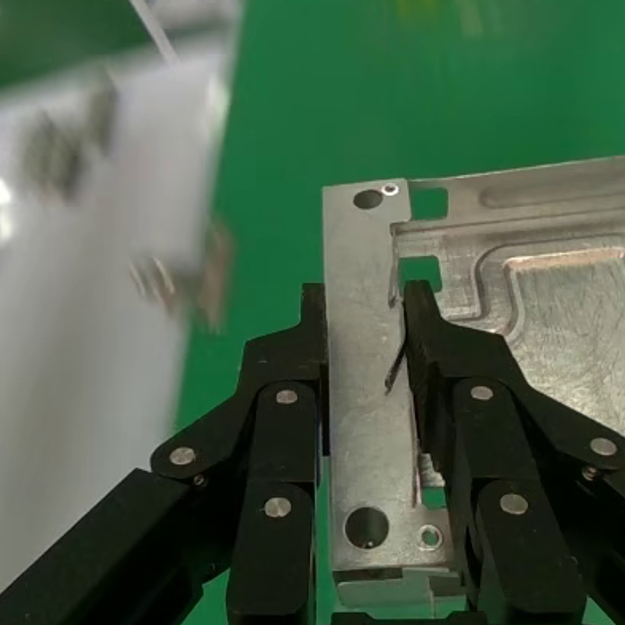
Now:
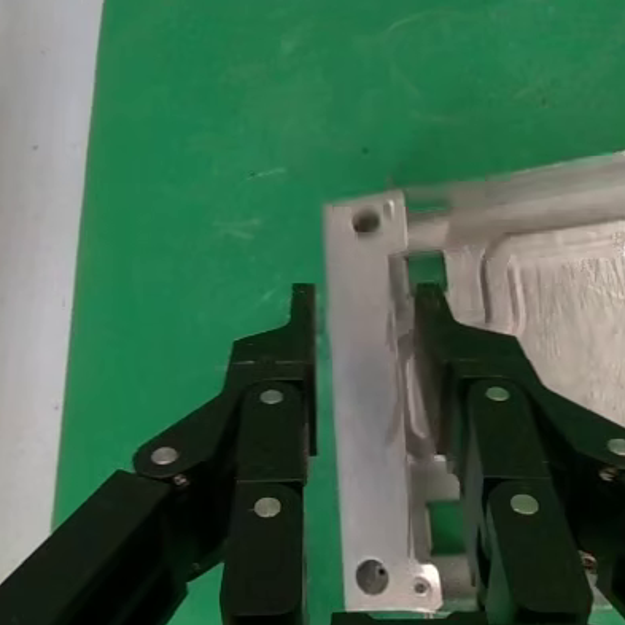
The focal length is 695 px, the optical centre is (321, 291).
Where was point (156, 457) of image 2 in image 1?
on the gripper
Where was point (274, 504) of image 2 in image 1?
on the gripper
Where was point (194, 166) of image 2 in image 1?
hidden
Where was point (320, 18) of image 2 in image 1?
hidden
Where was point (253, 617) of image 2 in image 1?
on the gripper
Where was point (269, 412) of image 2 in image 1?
on the gripper
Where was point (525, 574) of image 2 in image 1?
on the gripper
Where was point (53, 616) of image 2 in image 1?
on the gripper
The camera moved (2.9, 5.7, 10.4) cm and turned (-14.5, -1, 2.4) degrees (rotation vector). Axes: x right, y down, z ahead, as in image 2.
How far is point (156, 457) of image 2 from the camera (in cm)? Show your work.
Match in image 1: it moves with the camera, so can't triangulate
Depth ≈ 10.8 cm
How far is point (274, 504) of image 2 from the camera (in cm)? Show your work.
Match in image 1: it moves with the camera, so can't triangulate
Depth ≈ 9.6 cm
